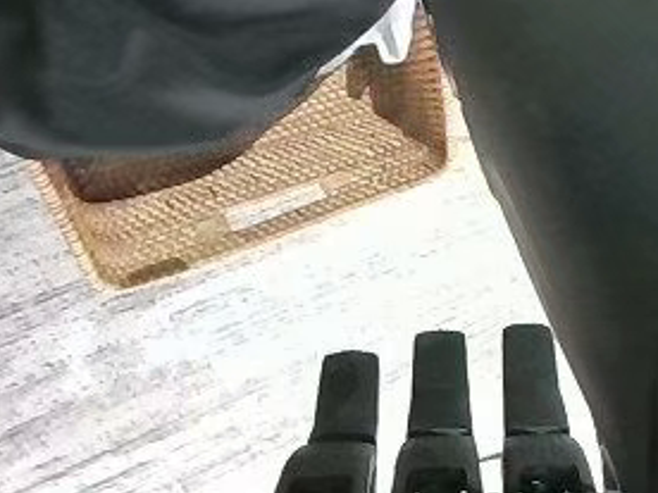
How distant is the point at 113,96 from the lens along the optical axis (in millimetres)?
491

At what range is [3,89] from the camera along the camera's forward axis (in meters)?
0.469

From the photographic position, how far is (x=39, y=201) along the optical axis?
2.651 feet

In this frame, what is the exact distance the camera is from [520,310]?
4.189 ft

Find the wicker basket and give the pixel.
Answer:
(244, 177)

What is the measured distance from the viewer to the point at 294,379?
3.674 ft

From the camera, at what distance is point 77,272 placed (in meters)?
0.874

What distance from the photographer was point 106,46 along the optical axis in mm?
471
